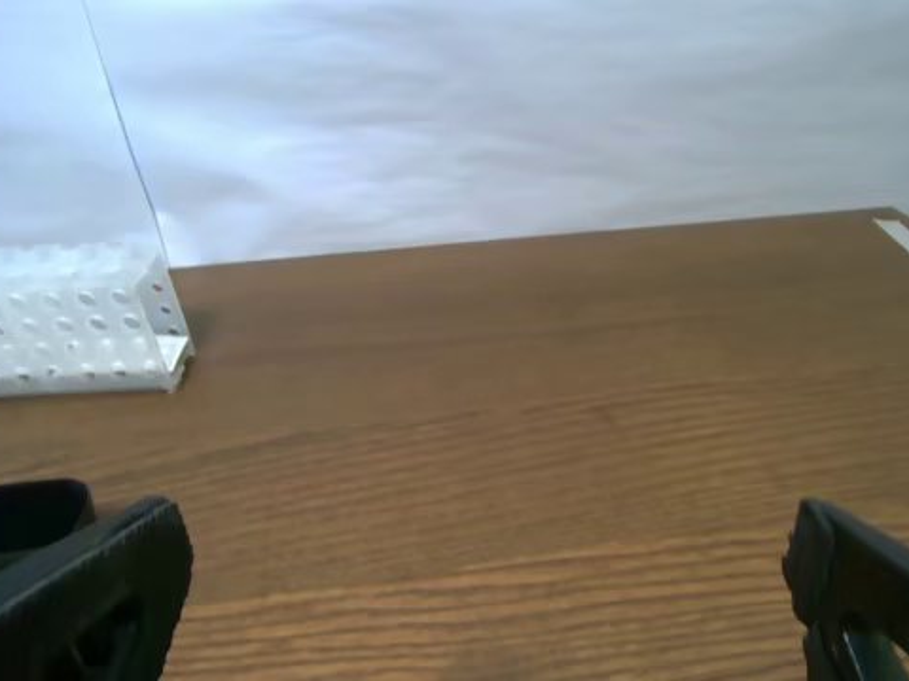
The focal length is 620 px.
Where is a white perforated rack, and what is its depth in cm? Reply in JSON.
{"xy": [36, 320], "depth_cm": 41.2}
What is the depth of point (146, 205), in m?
0.565
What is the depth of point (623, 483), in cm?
37.0
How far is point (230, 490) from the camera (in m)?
0.367
